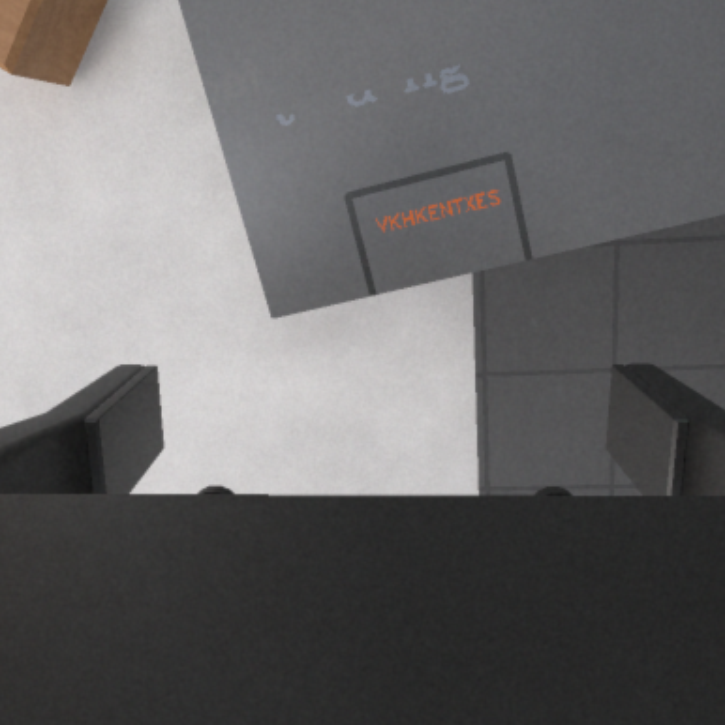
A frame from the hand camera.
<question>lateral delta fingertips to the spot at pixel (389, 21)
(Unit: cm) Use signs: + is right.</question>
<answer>0.1</answer>
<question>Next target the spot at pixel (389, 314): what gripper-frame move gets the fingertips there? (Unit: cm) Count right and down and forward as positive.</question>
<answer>(0.2, -0.8, 4.6)</answer>
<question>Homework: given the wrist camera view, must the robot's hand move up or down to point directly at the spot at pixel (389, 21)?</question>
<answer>up</answer>
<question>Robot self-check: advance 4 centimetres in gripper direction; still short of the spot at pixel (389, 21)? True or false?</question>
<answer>False.</answer>
